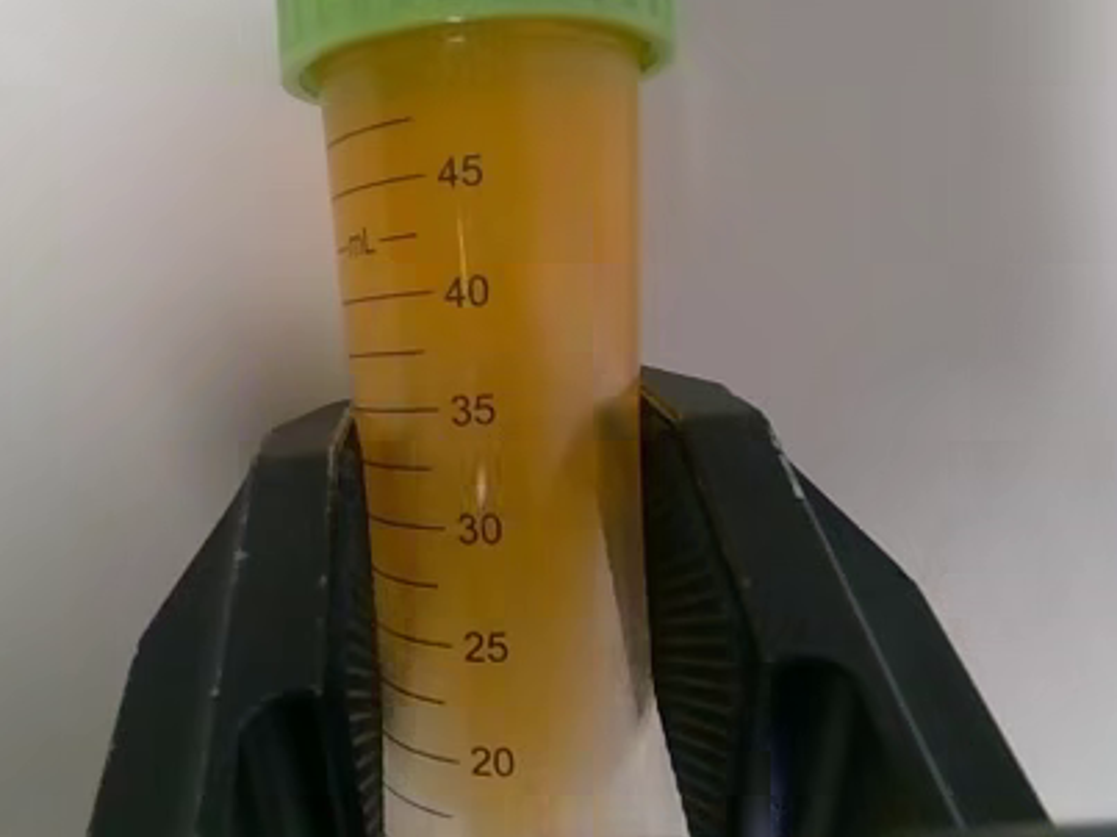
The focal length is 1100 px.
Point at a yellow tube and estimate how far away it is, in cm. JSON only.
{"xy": [480, 139], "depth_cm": 8.0}
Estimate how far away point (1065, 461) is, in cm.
12.1
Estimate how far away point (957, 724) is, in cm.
6.2
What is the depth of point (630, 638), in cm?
9.1
